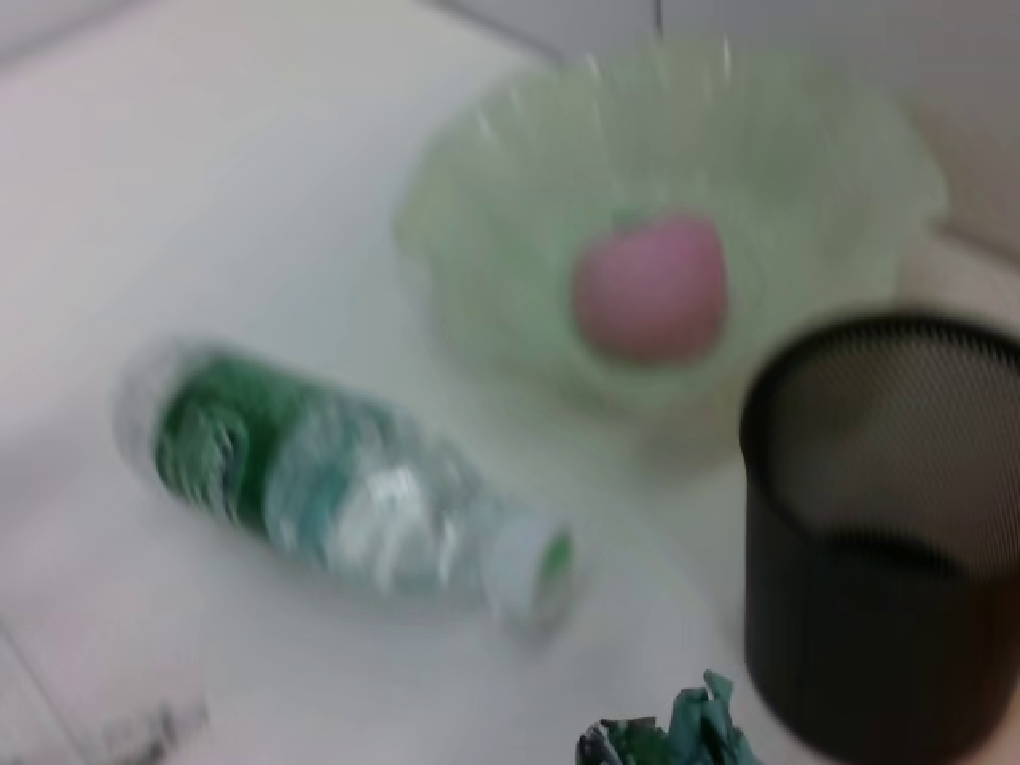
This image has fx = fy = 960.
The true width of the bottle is 0.06m.
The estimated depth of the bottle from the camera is 0.32m.
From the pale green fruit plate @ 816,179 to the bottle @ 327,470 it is 0.25m.
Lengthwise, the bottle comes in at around 0.18m.
